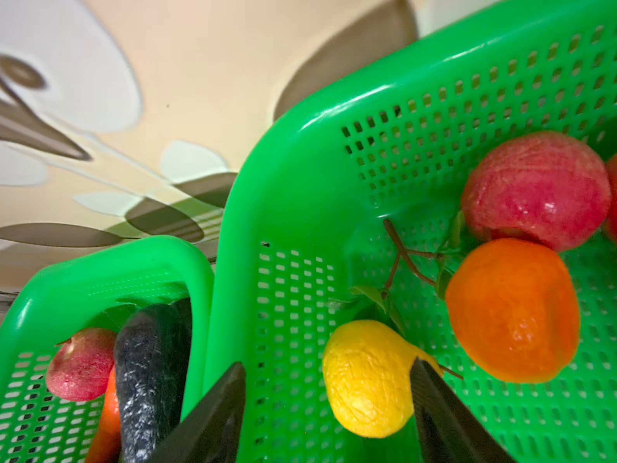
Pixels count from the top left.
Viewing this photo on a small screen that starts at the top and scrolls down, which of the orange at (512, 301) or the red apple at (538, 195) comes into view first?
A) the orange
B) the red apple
B
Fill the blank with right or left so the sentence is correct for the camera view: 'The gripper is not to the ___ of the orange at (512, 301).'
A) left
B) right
B
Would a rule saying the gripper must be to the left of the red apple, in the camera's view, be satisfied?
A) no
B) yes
B
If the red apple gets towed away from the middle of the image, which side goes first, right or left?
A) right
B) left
A
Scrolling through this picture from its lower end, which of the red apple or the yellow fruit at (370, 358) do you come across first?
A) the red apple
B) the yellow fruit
B
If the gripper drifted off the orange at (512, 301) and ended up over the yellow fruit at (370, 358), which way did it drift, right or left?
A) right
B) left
B
